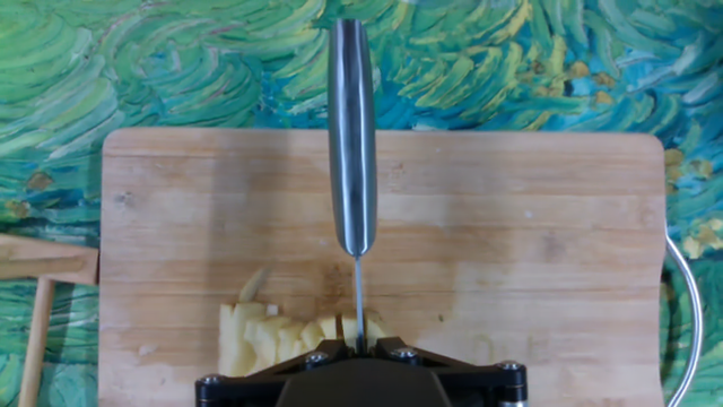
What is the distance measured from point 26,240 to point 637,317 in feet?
1.210

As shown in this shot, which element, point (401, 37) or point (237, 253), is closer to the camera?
point (237, 253)

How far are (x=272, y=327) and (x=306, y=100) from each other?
140 mm

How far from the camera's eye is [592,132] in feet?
1.030

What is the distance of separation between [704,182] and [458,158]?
6.35 inches

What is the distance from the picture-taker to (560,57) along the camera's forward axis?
1.071 ft

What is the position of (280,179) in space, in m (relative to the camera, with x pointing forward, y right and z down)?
(0.305, -0.051, -0.019)

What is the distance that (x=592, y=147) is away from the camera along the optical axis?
312mm

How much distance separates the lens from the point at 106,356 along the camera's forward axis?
29.7 centimetres

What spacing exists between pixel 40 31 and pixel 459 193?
0.279m

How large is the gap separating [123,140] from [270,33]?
111 millimetres

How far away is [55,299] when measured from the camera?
0.311 meters

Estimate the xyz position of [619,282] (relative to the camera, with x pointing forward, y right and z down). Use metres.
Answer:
(0.309, 0.154, 0.043)

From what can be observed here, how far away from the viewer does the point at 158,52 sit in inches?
12.58

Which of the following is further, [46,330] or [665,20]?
[665,20]

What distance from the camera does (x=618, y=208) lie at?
0.311 metres

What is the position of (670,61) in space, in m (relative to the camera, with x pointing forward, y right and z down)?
(0.328, 0.196, -0.096)

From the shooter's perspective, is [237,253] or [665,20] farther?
[665,20]

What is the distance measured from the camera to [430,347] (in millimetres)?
304

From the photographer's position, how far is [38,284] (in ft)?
0.991

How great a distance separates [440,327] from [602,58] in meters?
0.199
